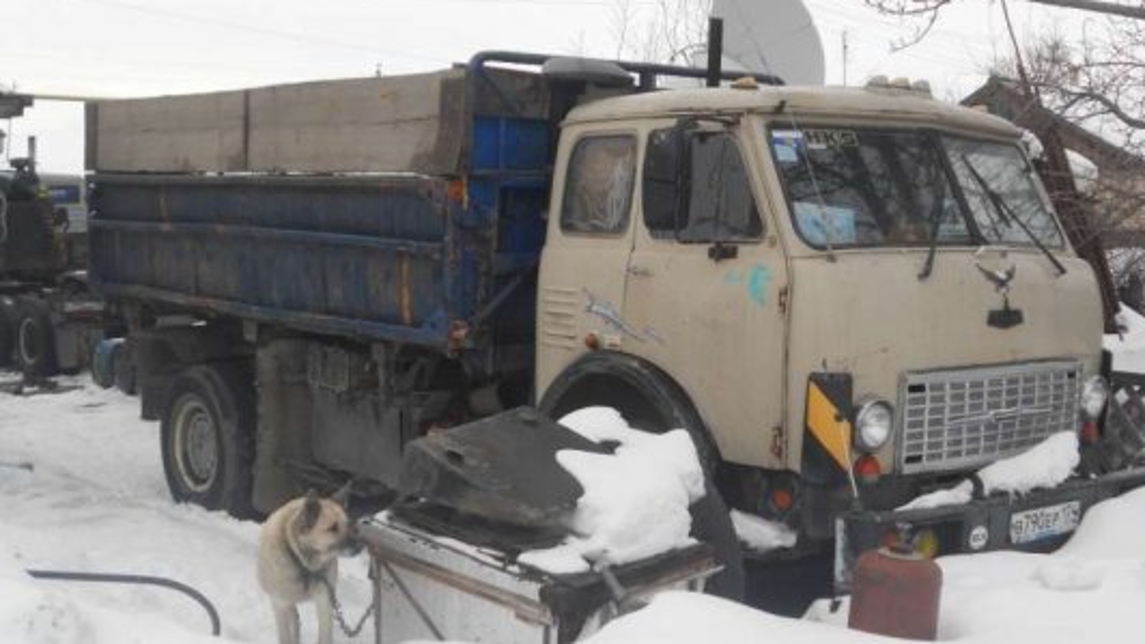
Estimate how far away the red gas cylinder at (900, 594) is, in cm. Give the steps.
Opposite edges: (849, 594), (941, 594)
Physical span ≈ 29.4 cm
Span in the image = 941 − 849 = 92 px
Focal length ≈ 1190 px
Depth = focal length × physical span / span in the image = 1190 × 29.4 / 92 = 380.3 cm
